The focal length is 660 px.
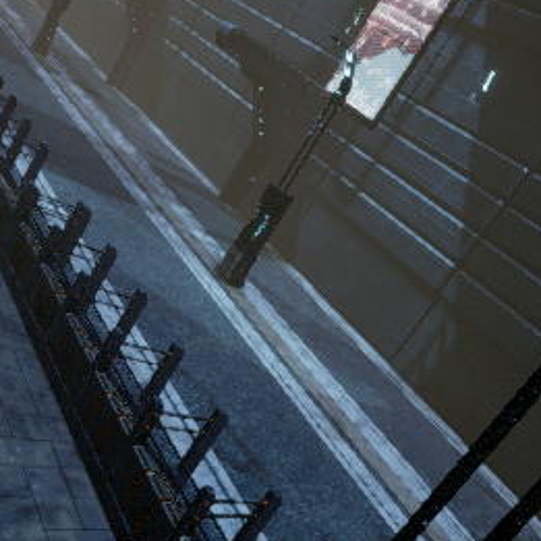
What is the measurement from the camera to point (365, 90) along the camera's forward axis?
68.5 feet

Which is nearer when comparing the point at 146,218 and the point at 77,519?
the point at 77,519

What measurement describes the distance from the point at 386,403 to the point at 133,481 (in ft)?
30.3

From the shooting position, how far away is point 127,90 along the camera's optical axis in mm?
32531

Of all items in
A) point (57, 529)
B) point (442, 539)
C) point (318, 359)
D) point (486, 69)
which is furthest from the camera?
point (486, 69)

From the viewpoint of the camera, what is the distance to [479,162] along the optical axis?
17232 millimetres

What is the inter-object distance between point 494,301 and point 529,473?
13.4 ft

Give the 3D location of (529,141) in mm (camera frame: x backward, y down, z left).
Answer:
(-16637, -3011, -6352)

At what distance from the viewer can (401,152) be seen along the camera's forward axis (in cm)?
1920

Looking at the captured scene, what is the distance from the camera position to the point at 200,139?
2706cm

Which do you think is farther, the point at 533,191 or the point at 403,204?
the point at 403,204

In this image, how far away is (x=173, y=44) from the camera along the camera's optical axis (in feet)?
99.4

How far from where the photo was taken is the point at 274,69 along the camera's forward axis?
858 inches

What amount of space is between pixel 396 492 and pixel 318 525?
271cm

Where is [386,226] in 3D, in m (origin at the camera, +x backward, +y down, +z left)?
(-18.79, -1.08, -3.26)

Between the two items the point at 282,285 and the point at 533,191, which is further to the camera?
the point at 282,285

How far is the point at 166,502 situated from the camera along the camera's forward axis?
19.7 feet

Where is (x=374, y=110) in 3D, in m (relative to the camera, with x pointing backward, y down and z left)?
(-20.40, -4.56, -3.10)

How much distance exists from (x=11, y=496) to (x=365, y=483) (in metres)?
6.09

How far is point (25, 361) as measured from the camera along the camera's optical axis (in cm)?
816

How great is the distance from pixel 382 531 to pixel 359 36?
52.4ft

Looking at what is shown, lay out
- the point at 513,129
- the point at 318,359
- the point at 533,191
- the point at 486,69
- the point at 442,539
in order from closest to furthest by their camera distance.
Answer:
the point at 442,539 → the point at 318,359 → the point at 533,191 → the point at 513,129 → the point at 486,69

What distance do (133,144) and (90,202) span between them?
8807 millimetres
